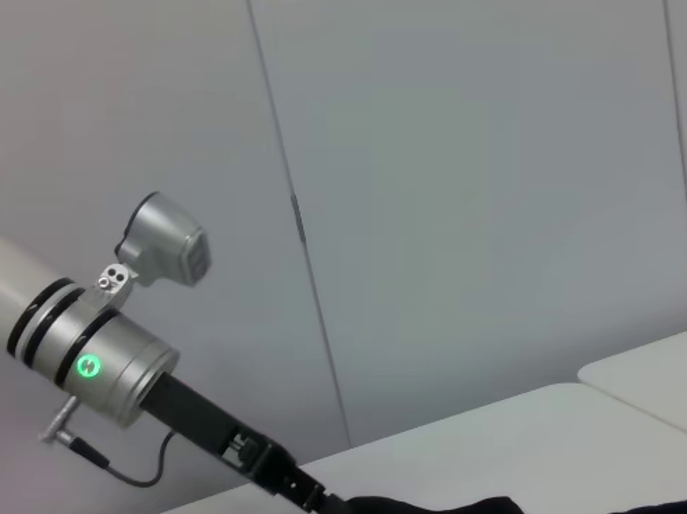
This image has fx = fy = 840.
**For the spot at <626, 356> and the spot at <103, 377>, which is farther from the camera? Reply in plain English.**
I'd go with the spot at <626, 356>.

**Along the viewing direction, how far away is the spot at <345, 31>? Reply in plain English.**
The depth is 28.7 inches.

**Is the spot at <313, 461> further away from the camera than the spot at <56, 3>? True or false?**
True.

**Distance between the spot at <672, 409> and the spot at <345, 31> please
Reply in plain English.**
It's about 16.4 inches.

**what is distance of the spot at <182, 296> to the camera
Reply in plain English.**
29.4 inches, roughly.

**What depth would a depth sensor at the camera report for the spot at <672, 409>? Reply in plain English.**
Around 26.5 inches.

